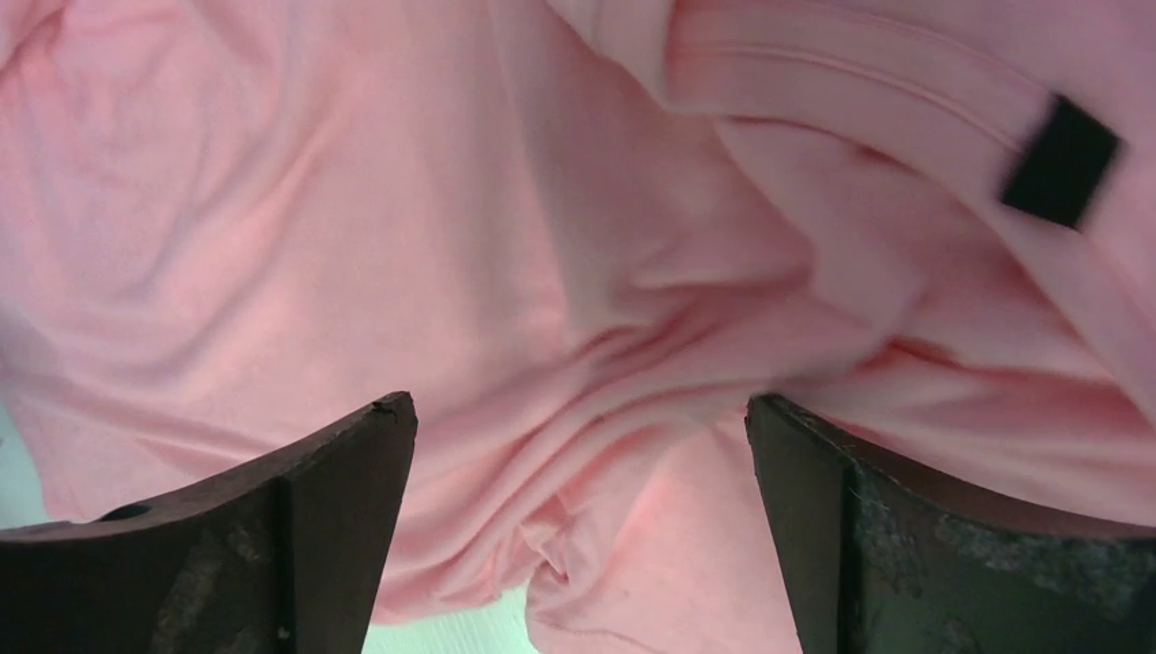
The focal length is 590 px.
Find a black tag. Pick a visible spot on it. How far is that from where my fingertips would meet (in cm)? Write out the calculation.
Where the fingertips would meet: at (580, 406), depth ≈ 14.9 cm
Black tag: at (1062, 161), depth ≈ 11.6 cm
Ahead = object depth − fingertip depth = 11.6 − 14.9 = -3.3 cm
Right of the fingertips ≈ 9.6 cm
Down from the fingertips ≈ -5.3 cm
Straight-line distance = √(ahead² + right² + down²) = √((-3.3)² + 9.6² + (-5.3)²) = 11.5 cm
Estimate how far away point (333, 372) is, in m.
0.225
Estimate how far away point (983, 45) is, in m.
0.116
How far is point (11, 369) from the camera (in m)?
0.323
